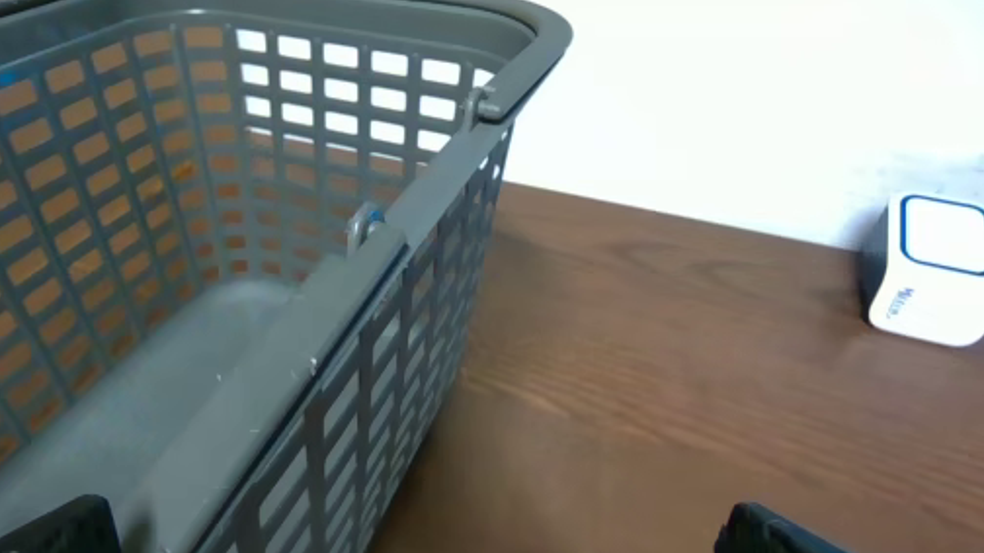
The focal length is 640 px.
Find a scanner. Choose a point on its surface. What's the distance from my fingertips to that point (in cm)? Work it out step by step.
Where the fingertips would meet: at (404, 538), depth ~ 9.5 cm
Scanner: at (938, 270), depth ~ 52.9 cm
Ahead = object depth - fingertip depth = 52.9 - 9.5 = 43.4 cm
Right of the fingertips ~ 44.6 cm
Down from the fingertips ~ -7.0 cm
Straight-line distance = sqrt(ahead**2 + right**2 + down**2) = sqrt(43.4**2 + 44.6**2 + (-7.0)**2) = 62.6 cm
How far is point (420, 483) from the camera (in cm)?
43.5
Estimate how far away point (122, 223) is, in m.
0.439
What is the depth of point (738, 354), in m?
0.539
